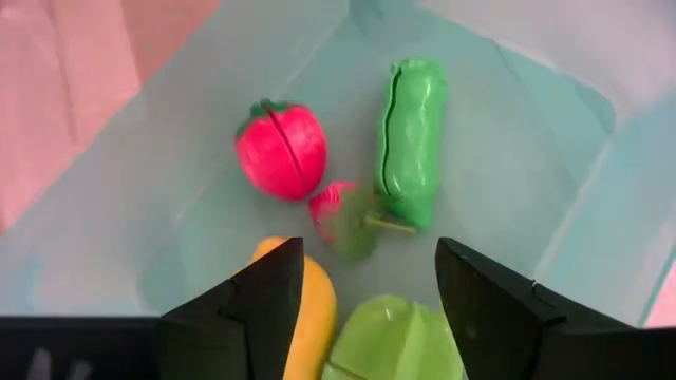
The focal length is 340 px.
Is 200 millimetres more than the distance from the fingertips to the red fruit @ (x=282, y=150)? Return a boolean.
true
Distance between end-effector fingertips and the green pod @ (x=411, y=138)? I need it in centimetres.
6.9
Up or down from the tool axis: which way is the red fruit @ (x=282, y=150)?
up
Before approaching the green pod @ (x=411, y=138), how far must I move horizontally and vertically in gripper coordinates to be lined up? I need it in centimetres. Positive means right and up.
[2.2, 2.5]
